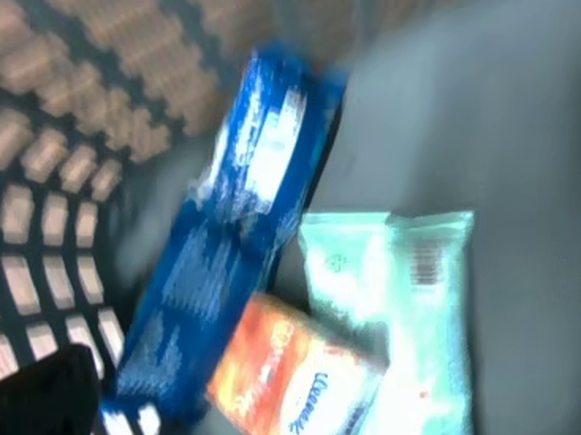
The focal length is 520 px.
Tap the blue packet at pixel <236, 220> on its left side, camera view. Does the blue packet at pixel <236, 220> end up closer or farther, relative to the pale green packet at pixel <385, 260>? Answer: closer
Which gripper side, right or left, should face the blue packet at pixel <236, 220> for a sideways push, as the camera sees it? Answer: left
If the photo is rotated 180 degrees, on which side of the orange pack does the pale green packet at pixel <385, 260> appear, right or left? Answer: left
